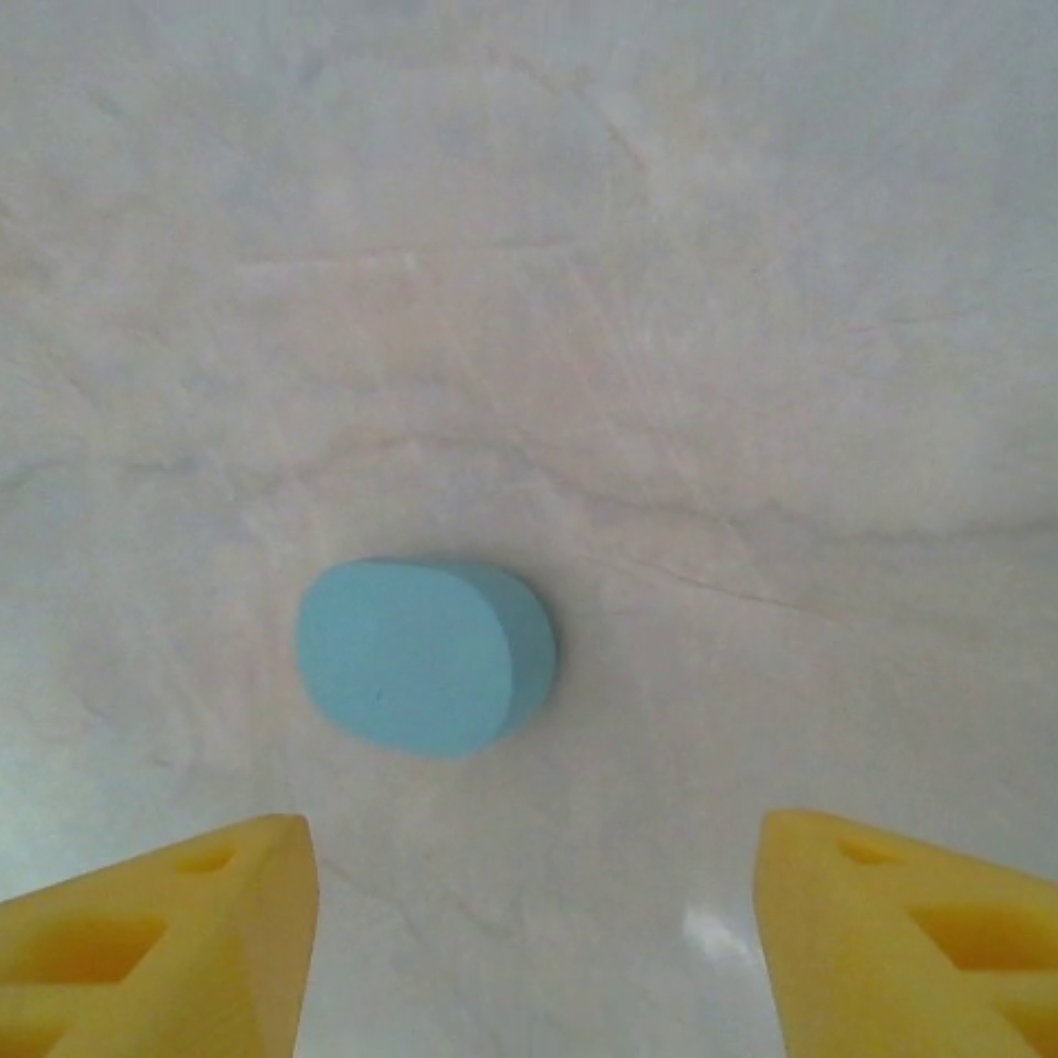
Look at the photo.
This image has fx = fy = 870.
Q: Report the longest visible dimension of the blue case. No need to be exact. Don't use digits.
A: Six centimetres.
Q: Range to the blue case? No need to be exact. Don't use digits.
A: Eighteen centimetres.
Q: Check whether the blue case measures more than 8 centimetres from side to side.
A: No.
